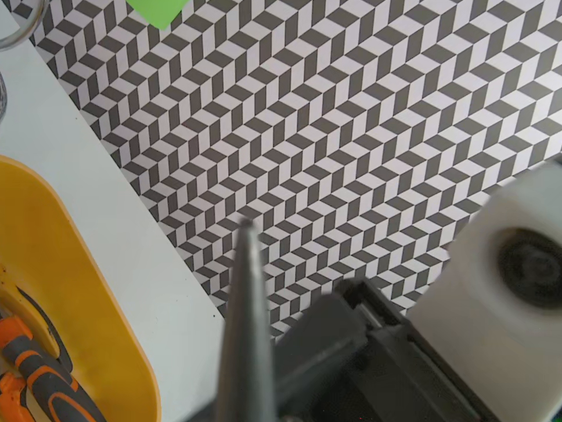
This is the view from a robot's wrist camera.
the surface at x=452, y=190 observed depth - 59.3 cm
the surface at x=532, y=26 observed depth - 50.4 cm
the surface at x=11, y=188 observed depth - 29.1 cm
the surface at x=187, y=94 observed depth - 54.4 cm
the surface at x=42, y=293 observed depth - 32.0 cm
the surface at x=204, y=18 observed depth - 50.7 cm
